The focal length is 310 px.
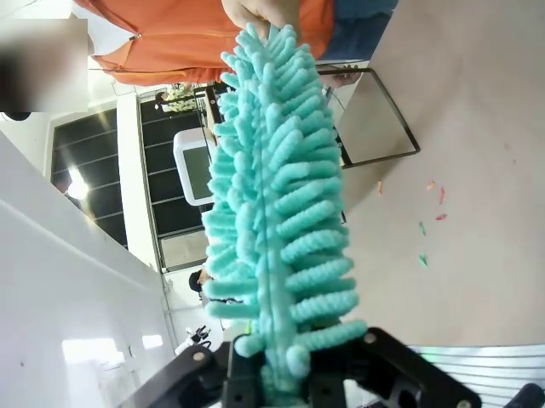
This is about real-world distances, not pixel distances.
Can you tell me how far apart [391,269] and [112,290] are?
353.9 centimetres

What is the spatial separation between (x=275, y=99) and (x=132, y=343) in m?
4.025

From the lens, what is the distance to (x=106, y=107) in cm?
565.1

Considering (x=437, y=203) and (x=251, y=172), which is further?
(x=437, y=203)

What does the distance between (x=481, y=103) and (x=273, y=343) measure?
432 millimetres

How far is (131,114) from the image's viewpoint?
588.7cm

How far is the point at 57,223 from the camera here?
2.405 meters

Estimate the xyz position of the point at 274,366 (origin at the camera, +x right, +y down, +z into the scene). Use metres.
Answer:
(0.001, 0.051, 0.090)

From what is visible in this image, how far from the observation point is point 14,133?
2.968m

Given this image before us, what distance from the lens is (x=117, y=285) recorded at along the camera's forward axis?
11.445ft

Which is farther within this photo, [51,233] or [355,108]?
[51,233]

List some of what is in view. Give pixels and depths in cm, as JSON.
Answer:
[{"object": "duster", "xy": [277, 213], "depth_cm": 11.0}]

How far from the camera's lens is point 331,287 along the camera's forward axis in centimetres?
10.4

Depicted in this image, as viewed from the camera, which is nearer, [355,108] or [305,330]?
[305,330]

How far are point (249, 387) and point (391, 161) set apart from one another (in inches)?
23.57

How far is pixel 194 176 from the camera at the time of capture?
52.2cm

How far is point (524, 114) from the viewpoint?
277 mm

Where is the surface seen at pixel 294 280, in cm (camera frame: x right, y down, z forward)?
(0.7, 2.4, 10.1)
